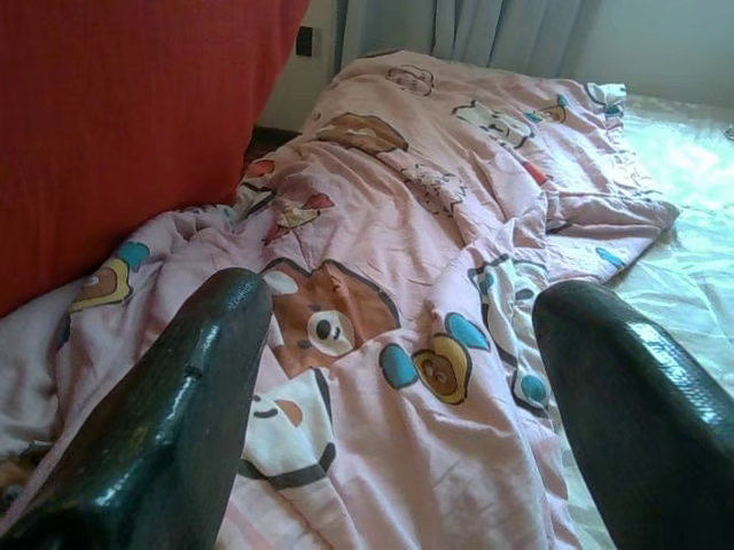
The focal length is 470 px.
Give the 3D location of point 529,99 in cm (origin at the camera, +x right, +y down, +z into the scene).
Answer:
(39.4, -42.6, 112.0)

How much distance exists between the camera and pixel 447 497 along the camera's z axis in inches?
13.08

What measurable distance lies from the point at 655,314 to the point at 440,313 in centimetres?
37.9

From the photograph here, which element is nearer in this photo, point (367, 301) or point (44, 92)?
point (44, 92)

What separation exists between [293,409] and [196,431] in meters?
0.310

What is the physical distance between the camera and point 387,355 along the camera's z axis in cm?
41.5

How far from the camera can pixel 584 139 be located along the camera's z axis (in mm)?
1004

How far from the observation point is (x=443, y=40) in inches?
52.60

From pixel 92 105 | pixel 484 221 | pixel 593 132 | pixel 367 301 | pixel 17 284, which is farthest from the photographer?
pixel 593 132

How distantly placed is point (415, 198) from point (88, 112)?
18.58 inches

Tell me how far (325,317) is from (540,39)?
121.1 centimetres

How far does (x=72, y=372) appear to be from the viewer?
1.140ft

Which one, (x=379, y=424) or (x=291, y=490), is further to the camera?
(x=379, y=424)

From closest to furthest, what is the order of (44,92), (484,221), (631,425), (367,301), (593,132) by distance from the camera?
1. (631,425)
2. (44,92)
3. (367,301)
4. (484,221)
5. (593,132)

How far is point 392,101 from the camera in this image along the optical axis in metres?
1.002

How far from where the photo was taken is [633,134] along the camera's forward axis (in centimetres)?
111.1

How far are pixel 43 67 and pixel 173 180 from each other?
240 mm

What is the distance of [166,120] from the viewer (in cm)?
42.0

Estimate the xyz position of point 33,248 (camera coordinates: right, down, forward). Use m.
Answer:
(-0.259, -0.020, 0.356)

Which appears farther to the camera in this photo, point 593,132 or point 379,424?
point 593,132

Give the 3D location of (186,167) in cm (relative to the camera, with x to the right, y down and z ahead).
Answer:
(-20.4, -11.9, 51.8)

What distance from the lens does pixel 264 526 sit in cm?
28.7

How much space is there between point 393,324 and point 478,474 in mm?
203
